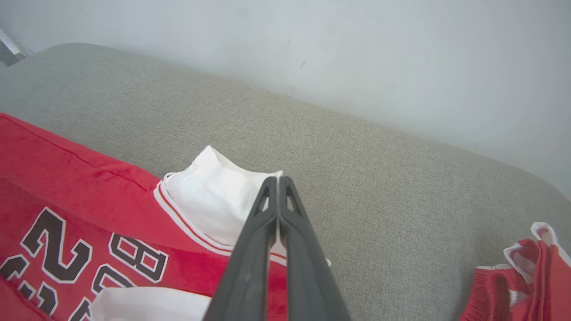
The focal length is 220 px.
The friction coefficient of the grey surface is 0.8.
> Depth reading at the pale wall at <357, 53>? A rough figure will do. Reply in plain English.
The depth is 37 cm.
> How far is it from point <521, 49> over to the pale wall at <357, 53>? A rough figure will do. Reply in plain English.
roughly 22 cm
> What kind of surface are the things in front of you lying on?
They are lying on a plain grey surface that looks like woven fabric.
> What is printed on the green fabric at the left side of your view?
The fabric at the left is red, not green, and it has black characters outlined in white.
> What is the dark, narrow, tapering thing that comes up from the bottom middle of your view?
It looks like your own gripper, with its two fingers nearly closed together.
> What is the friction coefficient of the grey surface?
It is 0.8.
